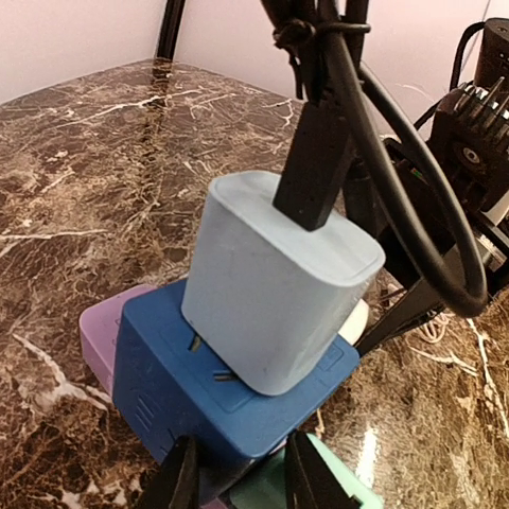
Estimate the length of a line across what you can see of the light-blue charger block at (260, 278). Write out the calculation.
Real size ≈ 4.0 cm
Edges: (197, 236), (338, 330)
Size in pixels = √((338 - 197)² + (330 - 236)²) = 169 px
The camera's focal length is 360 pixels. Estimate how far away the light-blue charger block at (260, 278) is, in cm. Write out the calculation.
Distance = focal length · real size / size in pixels = 360 · 4.0 / 169 = 8.5 cm
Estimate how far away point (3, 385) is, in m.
0.15
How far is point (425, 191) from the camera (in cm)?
16.4
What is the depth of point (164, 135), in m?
0.40
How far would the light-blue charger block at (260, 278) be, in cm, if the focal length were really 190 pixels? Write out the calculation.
Distance = focal length · real size / size in pixels = 190 · 4.0 / 169 = 4.5 cm
